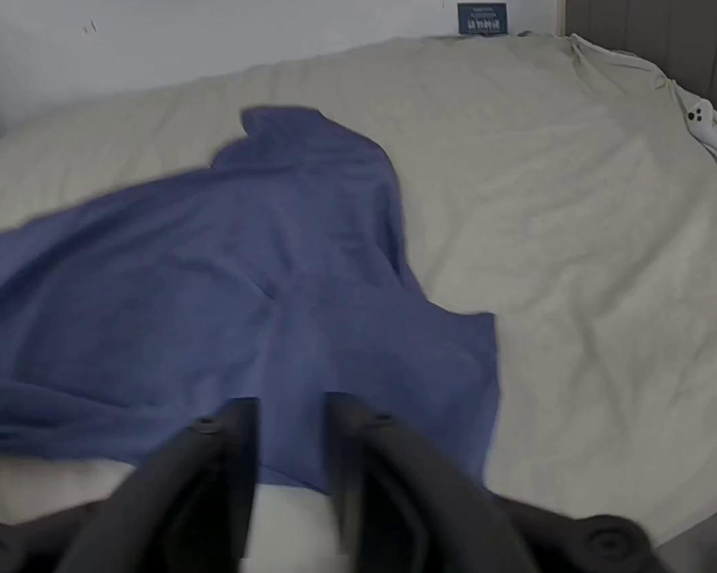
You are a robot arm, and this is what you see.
<question>Can you tell how much farther the camera is from the point at x=336, y=278 than from the point at x=350, y=345? No need to be exact.</question>
<answer>Approx. 5 cm</answer>
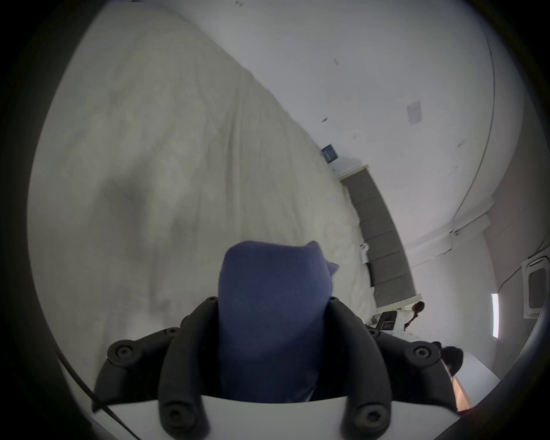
<question>Can you tell how much farther the camera is from the point at x=153, y=296 than from the point at x=180, y=340? No need to be exact.</question>
<answer>Approx. 4 cm</answer>
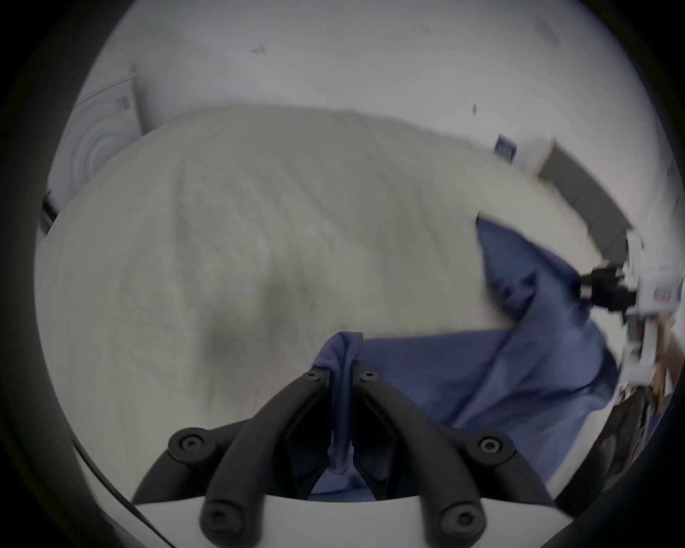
<question>Can you tell how much farther the camera is from the point at x=445, y=366 than from the point at x=336, y=409? No need to be exact.</question>
<answer>Approx. 4 cm</answer>
